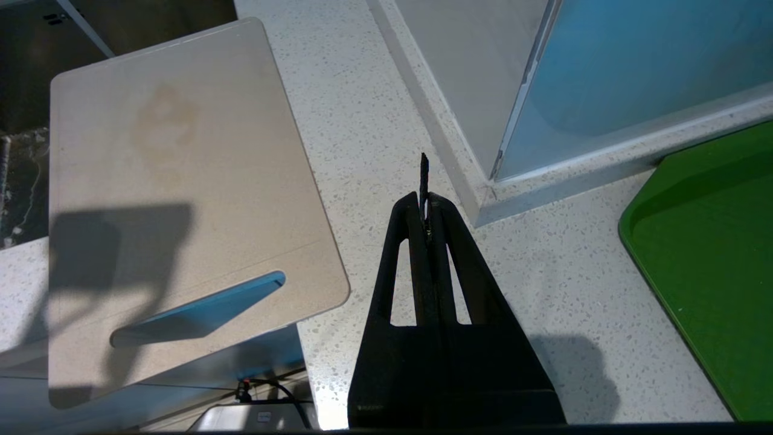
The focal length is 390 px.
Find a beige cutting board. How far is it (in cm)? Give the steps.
Position in the image: (189, 212)
Edges: (50, 245), (307, 159)
Apparent size = √((307 - 50)² + (245 - 159)²) = 271 px
True size ≈ 24.8 cm
Distance = focal length × true size / apparent size = 390 × 24.8 / 271 = 35.7 cm
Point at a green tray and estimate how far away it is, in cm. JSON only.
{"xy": [696, 221], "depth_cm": 34.0}
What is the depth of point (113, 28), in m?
0.61
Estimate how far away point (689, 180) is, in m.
0.34
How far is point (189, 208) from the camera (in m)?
0.36
